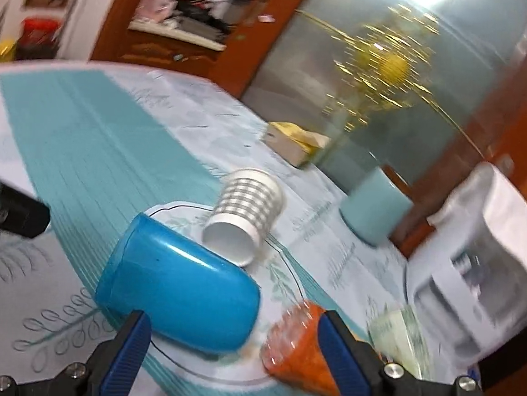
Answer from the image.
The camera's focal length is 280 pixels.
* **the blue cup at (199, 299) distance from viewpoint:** 6.6 inches
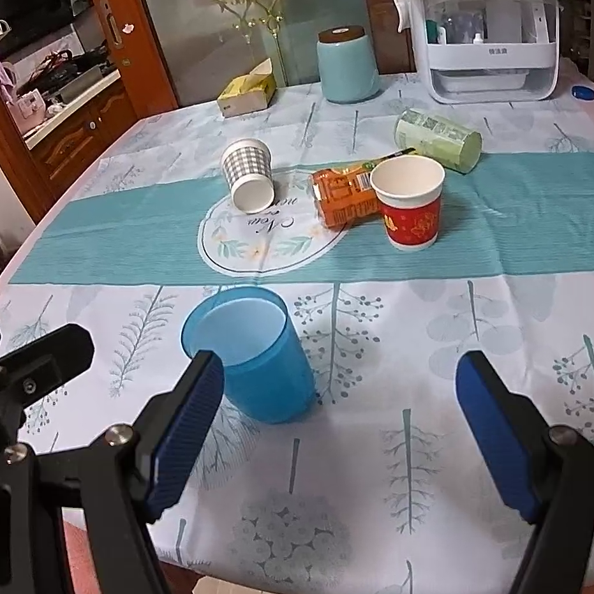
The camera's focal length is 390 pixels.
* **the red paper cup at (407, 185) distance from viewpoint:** 14.2 inches
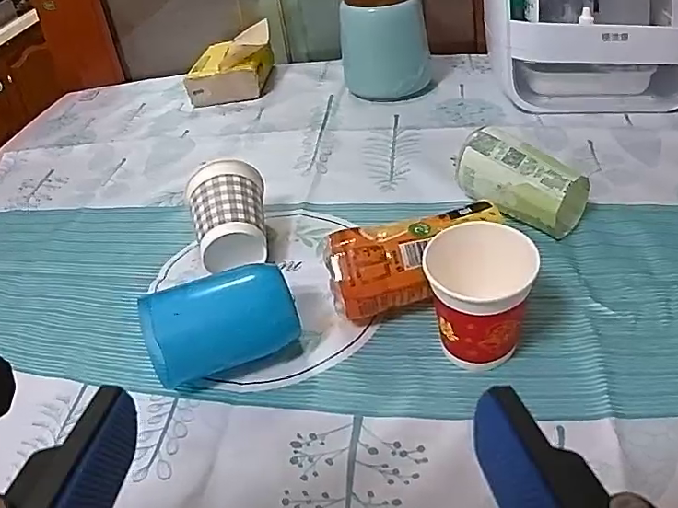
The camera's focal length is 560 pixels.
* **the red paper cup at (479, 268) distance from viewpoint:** 12.9 inches
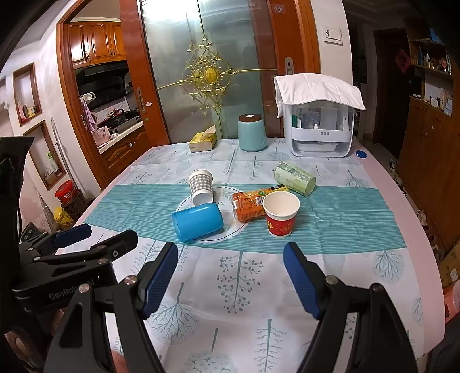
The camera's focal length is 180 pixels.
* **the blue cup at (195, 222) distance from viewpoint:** 13.8 inches
